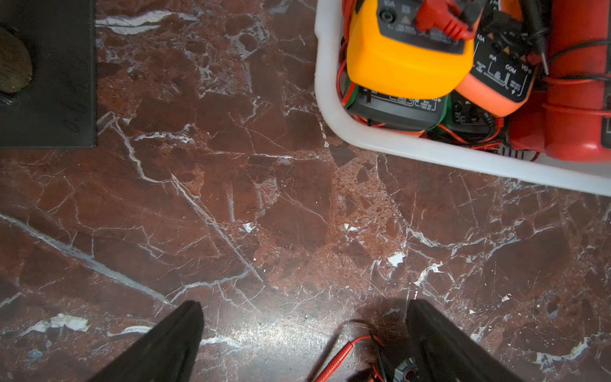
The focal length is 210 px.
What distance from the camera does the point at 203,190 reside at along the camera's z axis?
0.222 metres

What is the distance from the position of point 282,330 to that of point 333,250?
0.320ft

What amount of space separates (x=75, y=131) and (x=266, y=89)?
185mm

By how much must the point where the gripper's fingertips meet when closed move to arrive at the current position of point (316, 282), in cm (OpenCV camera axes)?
(1.4, 4.5, 14.1)

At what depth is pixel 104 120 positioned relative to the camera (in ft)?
0.688

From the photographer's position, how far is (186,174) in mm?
220

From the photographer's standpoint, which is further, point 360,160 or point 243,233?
point 360,160

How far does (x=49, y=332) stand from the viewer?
0.654 feet

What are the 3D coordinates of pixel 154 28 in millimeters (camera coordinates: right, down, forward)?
(-152, -154, 218)

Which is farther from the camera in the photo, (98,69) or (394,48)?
(98,69)

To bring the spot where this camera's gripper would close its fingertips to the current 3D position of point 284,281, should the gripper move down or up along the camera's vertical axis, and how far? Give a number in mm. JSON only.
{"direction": "down", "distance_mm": 42}

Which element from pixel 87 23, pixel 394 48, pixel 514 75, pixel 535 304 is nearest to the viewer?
pixel 394 48

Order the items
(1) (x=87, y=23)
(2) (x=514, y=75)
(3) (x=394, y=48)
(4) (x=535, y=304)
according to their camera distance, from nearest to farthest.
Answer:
(3) (x=394, y=48) < (2) (x=514, y=75) < (1) (x=87, y=23) < (4) (x=535, y=304)

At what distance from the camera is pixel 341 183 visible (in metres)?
0.243

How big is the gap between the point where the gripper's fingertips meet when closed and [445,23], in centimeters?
14.3

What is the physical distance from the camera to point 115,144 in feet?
0.691

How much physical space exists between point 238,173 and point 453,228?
26.4 centimetres

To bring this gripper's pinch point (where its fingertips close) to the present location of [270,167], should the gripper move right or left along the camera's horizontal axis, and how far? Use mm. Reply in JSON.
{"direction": "left", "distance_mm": 37}

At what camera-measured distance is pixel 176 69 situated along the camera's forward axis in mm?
220

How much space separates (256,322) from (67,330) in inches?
6.89

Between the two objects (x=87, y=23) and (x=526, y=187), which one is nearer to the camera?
(x=87, y=23)

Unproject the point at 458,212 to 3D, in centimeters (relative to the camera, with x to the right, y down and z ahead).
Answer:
(19.1, 2.6, 26.4)

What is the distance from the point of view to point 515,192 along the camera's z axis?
0.277 metres

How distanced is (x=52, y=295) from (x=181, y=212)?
5.28 inches

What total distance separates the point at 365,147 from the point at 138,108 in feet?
0.738

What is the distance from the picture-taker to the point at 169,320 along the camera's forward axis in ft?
0.260

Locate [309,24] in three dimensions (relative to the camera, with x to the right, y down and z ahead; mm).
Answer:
(6, -175, 241)
